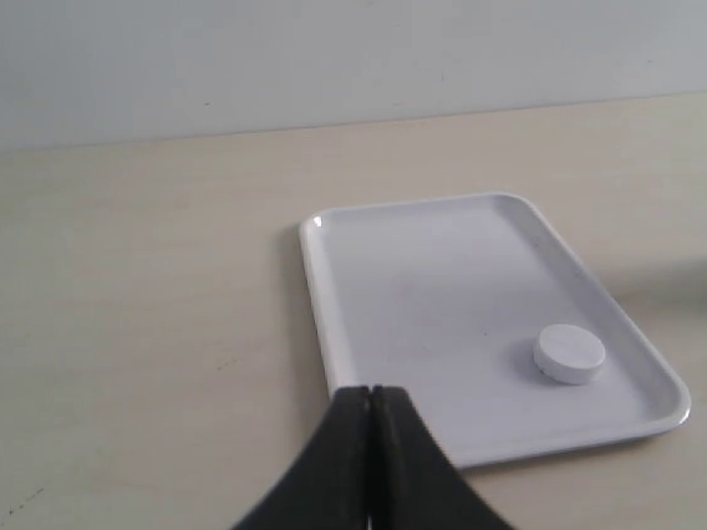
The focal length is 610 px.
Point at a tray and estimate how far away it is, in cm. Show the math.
Pixel: (437, 294)
Endpoints: (321, 351), (615, 302)
Apparent span = √((615 − 321)² + (351 − 302)²) = 298 px
Physical span ≈ 19.8 cm
Distance = focal length × physical span ÷ apparent span = 610 × 19.8 ÷ 298 = 40.5 cm
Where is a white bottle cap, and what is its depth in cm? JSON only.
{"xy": [569, 353], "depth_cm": 36.6}
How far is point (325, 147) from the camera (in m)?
0.641
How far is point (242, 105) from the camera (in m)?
0.652
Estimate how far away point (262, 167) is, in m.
0.604
